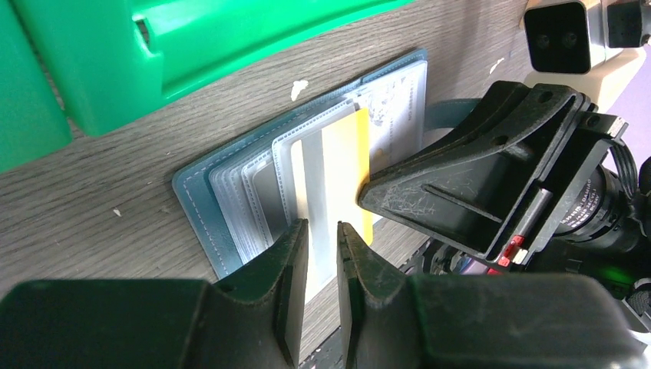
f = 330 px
Which lies at a shorter distance from the camera: the point at x=166, y=254 or the point at x=312, y=107?

point at x=166, y=254

How far from the camera would you say the grey card at x=264, y=196 is, in cm? No need to be exact. Number only.

14

How much distance separates the camera from the point at x=473, y=80, in cm? No need to be exact. Number only.

27

If I'm looking through this camera, how far away is the card holder at x=196, y=200, in cm? No need to be exact. Number only.

12

What's the distance from my viewpoint to the point at x=280, y=197, in cm? No need to be exact. Number only.

15

Which is at a greater distance from the camera, the point at x=330, y=348 or the point at x=298, y=272?

point at x=330, y=348

